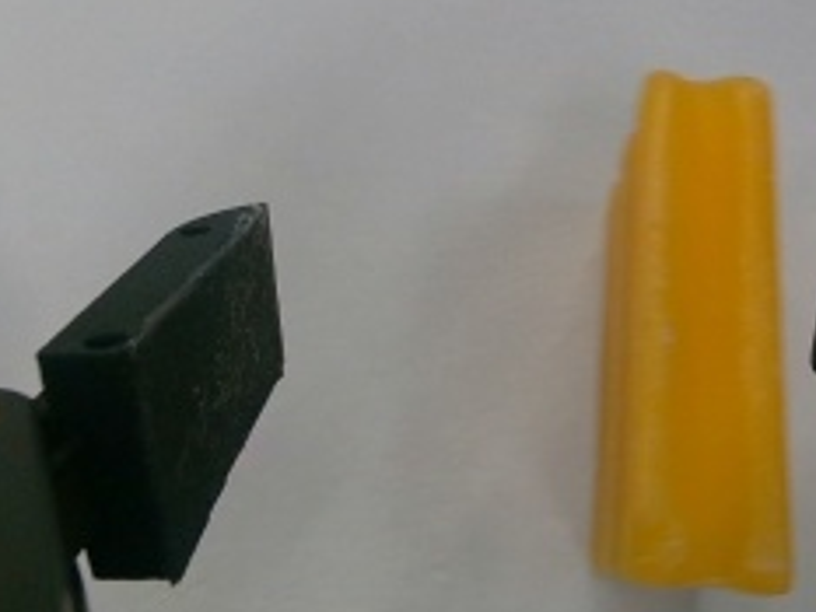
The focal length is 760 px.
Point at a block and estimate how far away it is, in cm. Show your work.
Location: (695, 340)
Edges: (693, 82), (693, 585)
Size in pixels = 585 - 82 = 503 px
True size ≈ 10.6 cm
Distance = focal length · true size / size in pixels = 760 · 10.6 / 503 = 16.0 cm
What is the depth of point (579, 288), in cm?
22.3
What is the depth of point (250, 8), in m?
0.26
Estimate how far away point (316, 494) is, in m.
0.20
